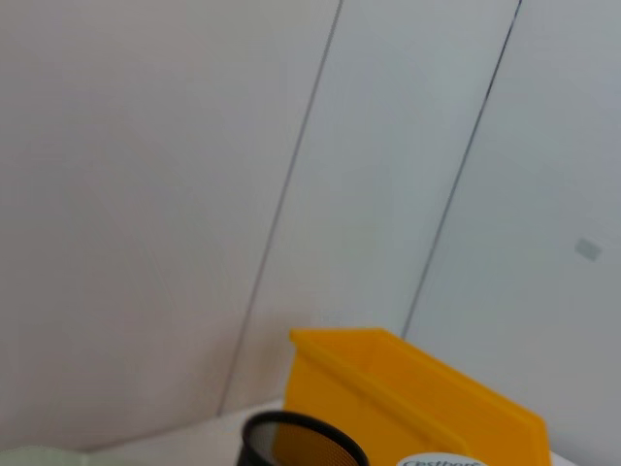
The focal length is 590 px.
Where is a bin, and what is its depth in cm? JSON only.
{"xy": [408, 389], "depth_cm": 57.8}
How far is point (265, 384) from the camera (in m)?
0.642
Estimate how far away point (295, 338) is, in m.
0.512
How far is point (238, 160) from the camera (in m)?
0.496
